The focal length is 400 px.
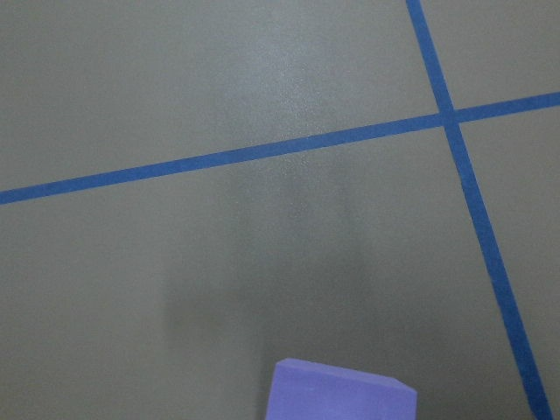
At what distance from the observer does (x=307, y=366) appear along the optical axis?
0.195m

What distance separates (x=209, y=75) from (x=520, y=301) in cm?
25.4

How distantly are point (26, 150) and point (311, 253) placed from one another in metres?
0.224

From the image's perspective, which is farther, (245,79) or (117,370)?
(245,79)

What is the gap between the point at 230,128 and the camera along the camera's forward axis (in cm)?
28.6

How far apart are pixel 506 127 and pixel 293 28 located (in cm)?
16.7

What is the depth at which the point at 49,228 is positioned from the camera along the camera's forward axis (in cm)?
27.6

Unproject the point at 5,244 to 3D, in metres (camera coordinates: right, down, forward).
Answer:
(-0.189, 0.025, 0.276)

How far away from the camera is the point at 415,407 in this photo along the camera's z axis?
166 mm

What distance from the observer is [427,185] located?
257 millimetres

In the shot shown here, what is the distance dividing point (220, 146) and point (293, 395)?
17.2 centimetres

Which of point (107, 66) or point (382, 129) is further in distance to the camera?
point (107, 66)

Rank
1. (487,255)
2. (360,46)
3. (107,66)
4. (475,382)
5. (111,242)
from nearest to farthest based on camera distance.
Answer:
(475,382) → (487,255) → (111,242) → (360,46) → (107,66)

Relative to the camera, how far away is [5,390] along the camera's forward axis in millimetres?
245

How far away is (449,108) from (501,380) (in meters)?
0.170

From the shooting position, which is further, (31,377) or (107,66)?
(107,66)

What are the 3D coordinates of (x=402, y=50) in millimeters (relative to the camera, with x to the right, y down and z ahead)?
(88, -114, 290)

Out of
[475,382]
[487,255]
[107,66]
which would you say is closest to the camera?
[475,382]

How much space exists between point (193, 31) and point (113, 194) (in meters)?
0.143

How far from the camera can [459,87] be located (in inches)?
10.89

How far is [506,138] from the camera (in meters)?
0.261

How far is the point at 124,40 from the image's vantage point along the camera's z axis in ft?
1.055

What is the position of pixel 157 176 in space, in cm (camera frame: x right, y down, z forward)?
(-8.5, -2.2, 28.0)
